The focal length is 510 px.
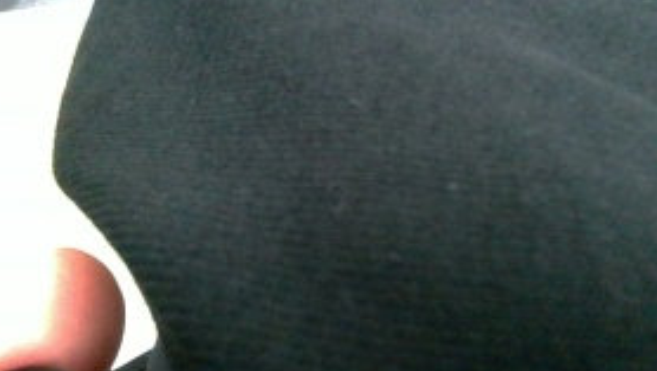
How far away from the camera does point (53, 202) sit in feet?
0.810

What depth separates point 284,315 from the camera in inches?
2.22

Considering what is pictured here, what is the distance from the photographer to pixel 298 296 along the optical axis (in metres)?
0.057

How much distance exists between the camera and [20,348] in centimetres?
7.0

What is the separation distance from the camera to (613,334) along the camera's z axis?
0.054 meters

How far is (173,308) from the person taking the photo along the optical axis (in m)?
0.058

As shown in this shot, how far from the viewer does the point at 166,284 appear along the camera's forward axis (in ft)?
0.191

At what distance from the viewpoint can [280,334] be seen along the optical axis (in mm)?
56
